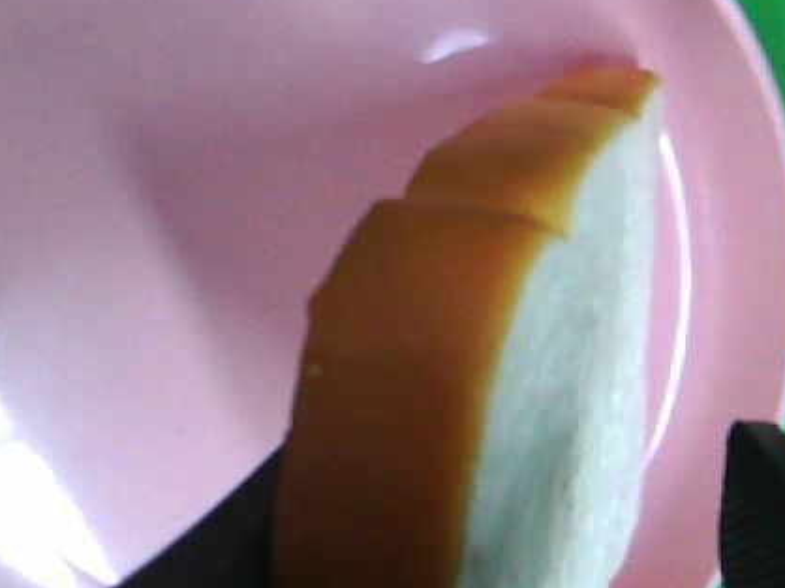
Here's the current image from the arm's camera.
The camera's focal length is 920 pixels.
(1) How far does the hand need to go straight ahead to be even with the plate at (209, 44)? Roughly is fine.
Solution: It's 6 centimetres.
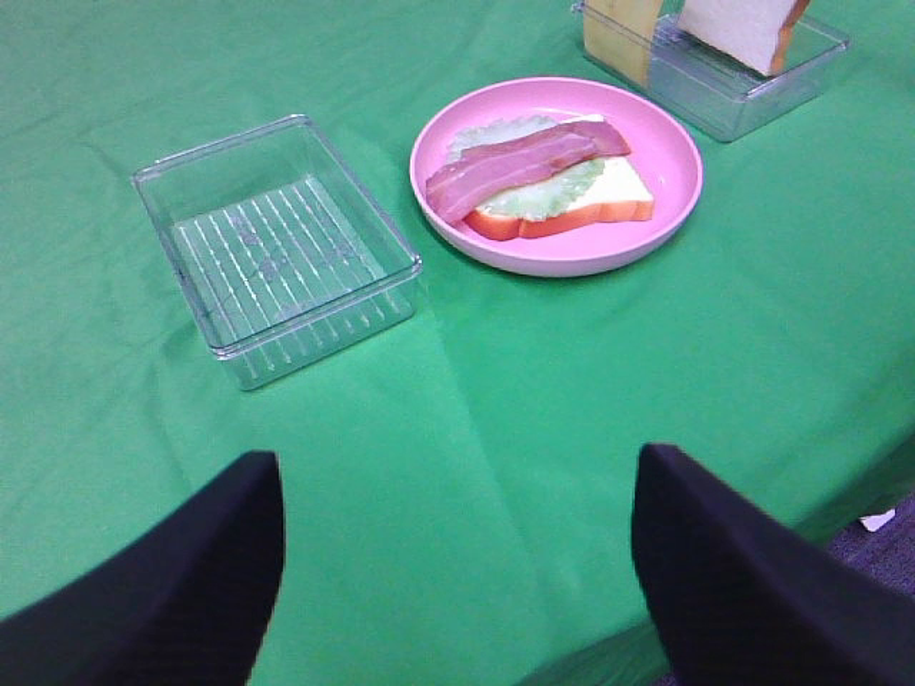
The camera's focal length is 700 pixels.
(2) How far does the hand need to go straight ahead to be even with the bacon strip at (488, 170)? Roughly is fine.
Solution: It's 41 centimetres.
